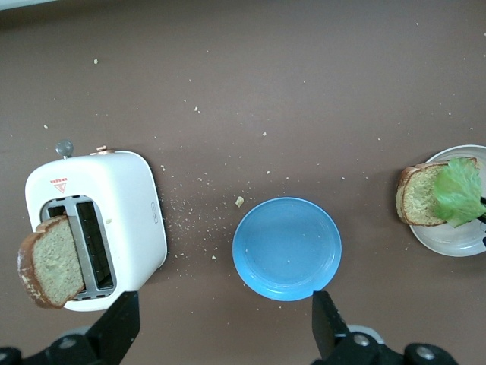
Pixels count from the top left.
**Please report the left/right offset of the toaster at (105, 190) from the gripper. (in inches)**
7.1 to the left

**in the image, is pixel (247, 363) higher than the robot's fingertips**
no

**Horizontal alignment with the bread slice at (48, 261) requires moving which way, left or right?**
left

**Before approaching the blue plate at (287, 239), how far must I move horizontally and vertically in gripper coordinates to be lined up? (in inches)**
3.4 to the right, then 2.8 down

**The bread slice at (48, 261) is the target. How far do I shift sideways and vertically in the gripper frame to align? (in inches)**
9.2 to the left, then 1.9 down

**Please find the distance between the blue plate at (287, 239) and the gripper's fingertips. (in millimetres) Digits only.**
397

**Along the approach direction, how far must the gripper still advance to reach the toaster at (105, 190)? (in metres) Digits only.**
0.234

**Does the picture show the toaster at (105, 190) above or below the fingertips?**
above

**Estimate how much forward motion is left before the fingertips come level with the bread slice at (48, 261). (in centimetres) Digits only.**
19.3

